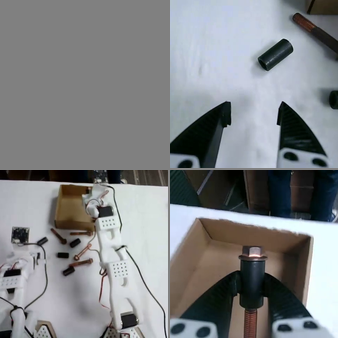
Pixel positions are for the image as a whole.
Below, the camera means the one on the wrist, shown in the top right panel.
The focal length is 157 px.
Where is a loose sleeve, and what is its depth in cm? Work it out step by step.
Pixel: (274, 54)
Endpoints: (261, 65), (290, 43)
Size in the image = √((290 − 261)² + (65 − 43)²) = 36 px
Physical size ≈ 3.8 cm
Depth = focal length × physical size / size in the image = 157 × 3.8 / 36 = 16.6 cm
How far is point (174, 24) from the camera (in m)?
0.207
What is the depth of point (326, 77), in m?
0.168
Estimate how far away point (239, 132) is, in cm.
16.0
